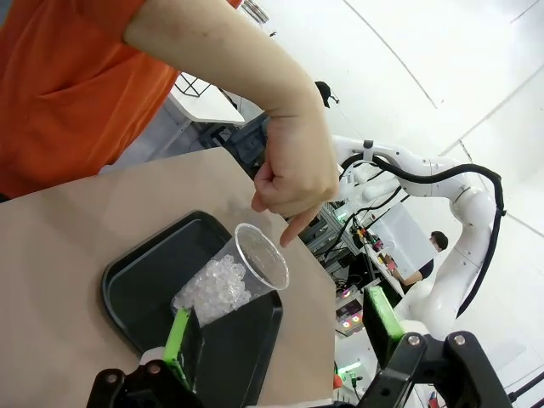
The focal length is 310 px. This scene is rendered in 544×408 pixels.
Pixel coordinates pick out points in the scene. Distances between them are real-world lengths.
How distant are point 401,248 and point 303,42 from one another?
3059 millimetres

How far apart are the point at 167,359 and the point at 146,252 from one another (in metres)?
0.334

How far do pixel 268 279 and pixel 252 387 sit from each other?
0.604 ft

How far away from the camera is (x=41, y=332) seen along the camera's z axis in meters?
0.216

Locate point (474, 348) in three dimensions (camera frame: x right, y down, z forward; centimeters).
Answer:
(6.9, 4.5, 8.7)

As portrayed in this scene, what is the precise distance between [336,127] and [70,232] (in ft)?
13.460

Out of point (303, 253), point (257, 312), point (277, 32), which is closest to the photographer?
point (257, 312)

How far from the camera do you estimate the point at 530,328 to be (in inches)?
89.58

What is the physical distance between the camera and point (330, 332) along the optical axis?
740mm

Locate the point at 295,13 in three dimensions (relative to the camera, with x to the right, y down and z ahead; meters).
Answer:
(0.205, -2.900, 3.596)

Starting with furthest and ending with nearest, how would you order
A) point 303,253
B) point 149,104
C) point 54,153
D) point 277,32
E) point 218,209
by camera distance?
1. point 277,32
2. point 303,253
3. point 218,209
4. point 149,104
5. point 54,153

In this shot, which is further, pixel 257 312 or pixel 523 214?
pixel 523 214

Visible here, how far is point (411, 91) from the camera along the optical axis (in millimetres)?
3726

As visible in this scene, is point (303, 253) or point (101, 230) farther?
point (303, 253)

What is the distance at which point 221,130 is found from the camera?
10.285ft

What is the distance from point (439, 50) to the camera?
11.322 ft

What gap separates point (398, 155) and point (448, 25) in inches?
165.99

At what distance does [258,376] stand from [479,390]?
0.417 metres

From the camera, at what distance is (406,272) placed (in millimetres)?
2397

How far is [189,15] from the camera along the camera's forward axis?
200 mm

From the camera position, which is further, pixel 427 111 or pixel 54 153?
pixel 427 111

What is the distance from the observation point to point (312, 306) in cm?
75.1

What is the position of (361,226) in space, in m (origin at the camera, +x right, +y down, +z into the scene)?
(0.764, 0.052, 2.818)
